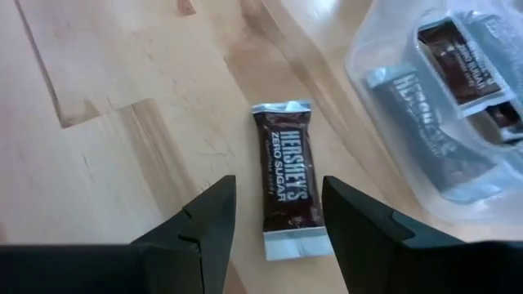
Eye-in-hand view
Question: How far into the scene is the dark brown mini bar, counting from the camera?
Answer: Maybe 13.0 centimeters.

